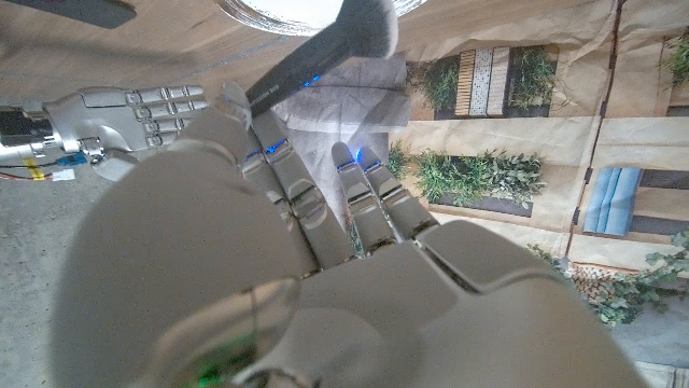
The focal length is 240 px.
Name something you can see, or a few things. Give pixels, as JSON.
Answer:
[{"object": "brush", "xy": [312, 59]}]

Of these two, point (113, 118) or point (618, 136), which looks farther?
point (618, 136)

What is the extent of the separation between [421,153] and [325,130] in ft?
0.926

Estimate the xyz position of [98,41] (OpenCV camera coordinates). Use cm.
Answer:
(-34.3, -20.7, 34.4)

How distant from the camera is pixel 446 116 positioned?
54.5cm

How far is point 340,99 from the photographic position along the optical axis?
0.667m

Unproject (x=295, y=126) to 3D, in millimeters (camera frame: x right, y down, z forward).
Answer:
(-134, -206, 742)

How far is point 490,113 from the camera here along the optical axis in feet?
1.660

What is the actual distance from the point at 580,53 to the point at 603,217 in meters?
0.281

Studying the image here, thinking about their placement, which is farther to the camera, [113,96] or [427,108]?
[427,108]

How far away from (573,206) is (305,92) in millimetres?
675

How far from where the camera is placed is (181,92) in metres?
0.404

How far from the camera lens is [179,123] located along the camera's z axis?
0.417 m

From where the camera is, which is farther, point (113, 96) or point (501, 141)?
point (501, 141)

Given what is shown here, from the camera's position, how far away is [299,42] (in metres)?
0.426

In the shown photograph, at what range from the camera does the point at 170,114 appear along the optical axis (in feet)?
1.319

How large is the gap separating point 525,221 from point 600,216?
114 millimetres

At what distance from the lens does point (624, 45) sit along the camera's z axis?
40.6 cm
